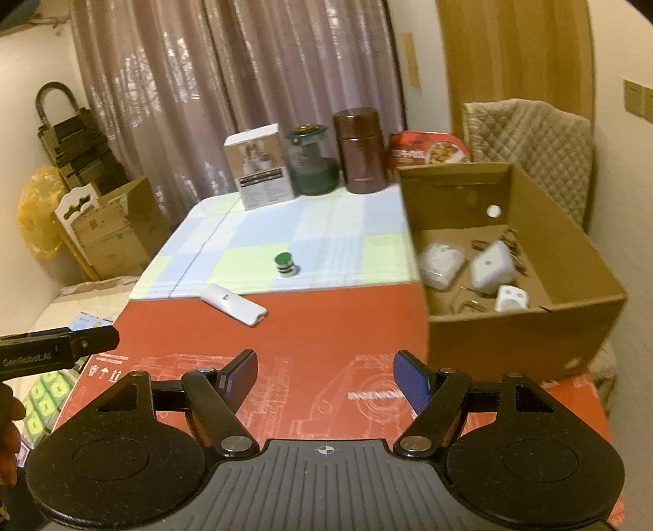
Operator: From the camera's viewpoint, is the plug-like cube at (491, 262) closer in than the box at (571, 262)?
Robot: No
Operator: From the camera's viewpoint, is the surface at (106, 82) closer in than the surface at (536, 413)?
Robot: No
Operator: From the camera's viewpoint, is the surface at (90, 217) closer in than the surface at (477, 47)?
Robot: No
